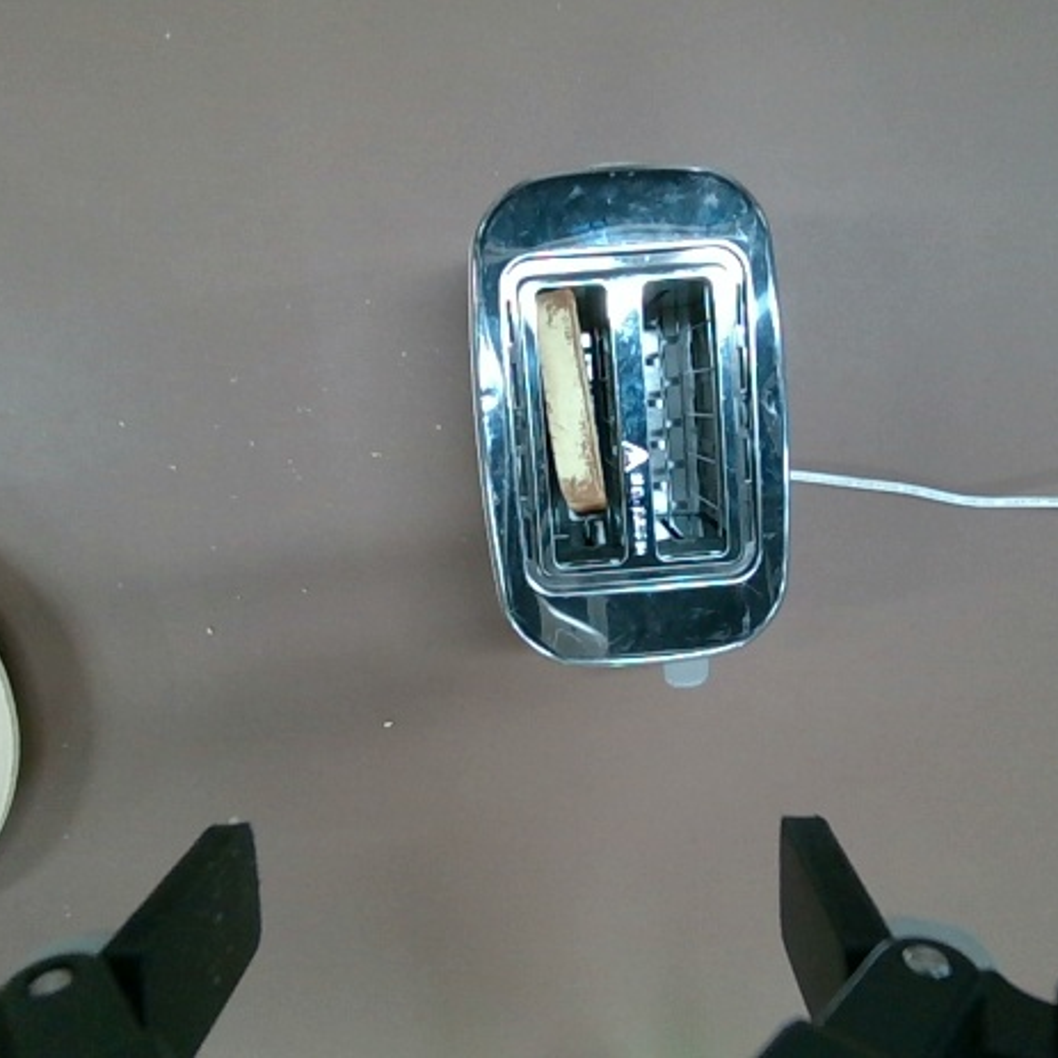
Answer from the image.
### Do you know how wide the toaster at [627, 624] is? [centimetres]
Around 15.2 centimetres.

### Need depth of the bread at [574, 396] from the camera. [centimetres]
Around 41.7 centimetres.

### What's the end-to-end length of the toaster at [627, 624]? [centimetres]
Around 24.4 centimetres.

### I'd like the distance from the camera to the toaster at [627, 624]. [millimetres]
Around 446 millimetres.

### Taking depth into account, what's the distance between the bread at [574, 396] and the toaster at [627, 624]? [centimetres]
Around 11.8 centimetres.

